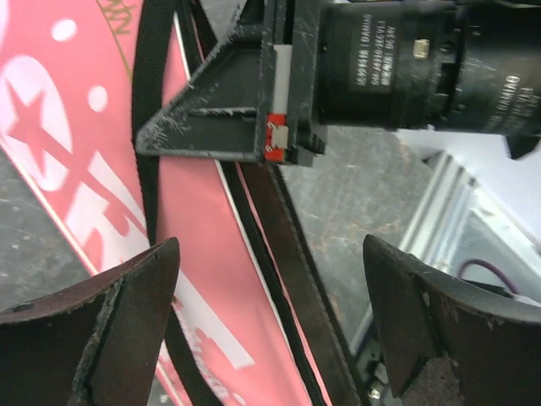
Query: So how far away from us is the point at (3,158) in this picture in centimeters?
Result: 30.4 cm
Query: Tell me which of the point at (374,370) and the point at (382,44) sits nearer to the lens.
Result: The point at (382,44)
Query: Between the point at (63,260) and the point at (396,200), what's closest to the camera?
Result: The point at (63,260)
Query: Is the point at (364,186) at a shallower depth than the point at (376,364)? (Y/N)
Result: N
